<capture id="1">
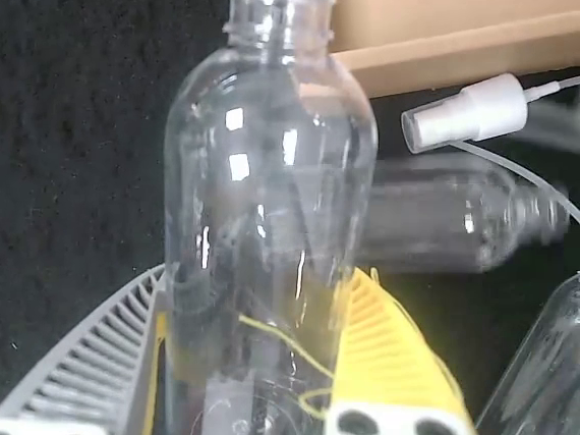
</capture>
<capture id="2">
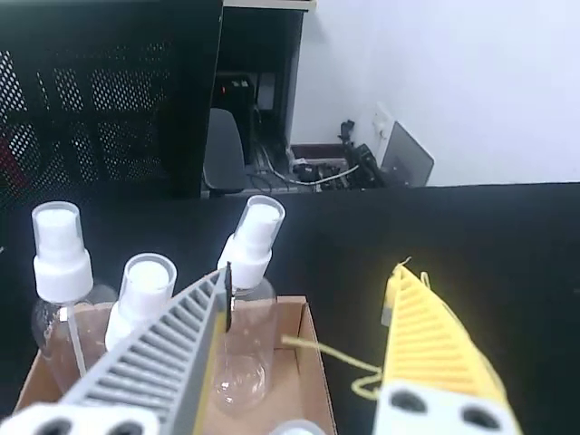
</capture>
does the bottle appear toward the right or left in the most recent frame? left
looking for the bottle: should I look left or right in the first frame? right
